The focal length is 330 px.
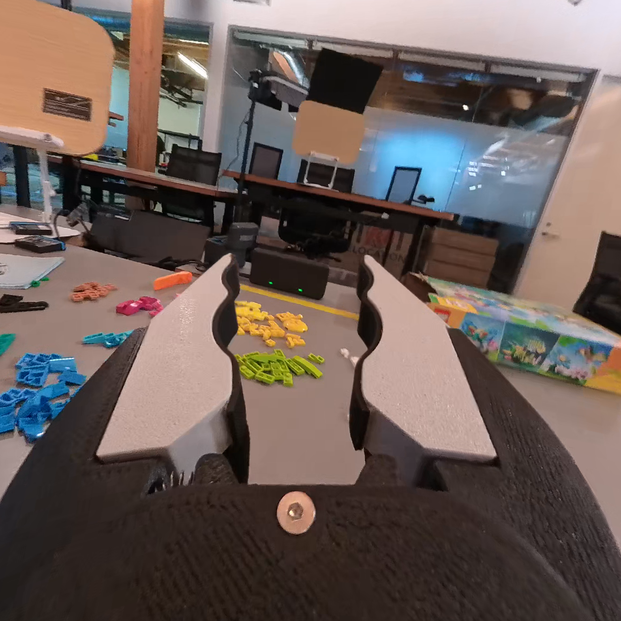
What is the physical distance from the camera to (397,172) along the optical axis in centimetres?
241.6

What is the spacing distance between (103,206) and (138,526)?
0.767 metres

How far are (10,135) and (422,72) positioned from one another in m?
3.973

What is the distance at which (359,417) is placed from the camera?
0.248 ft

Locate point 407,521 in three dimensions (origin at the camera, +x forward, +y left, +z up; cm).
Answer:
(5.2, -1.5, -3.1)

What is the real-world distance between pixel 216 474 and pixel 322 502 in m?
0.020

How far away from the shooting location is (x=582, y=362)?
0.423 m

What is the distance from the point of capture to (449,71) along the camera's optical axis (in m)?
3.259

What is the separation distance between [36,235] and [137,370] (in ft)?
1.969

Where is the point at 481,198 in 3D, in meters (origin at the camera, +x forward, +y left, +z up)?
(3.570, -1.874, 1.251)

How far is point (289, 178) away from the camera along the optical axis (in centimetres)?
369.5

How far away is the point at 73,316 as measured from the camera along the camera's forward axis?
1.057ft

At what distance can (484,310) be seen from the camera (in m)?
0.432

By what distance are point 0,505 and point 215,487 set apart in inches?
1.46

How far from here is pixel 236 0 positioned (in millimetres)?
3229

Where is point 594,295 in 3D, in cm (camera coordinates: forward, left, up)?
(239.1, -200.7, 12.4)

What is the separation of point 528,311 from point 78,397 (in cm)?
54.6

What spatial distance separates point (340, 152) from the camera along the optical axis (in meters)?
1.596
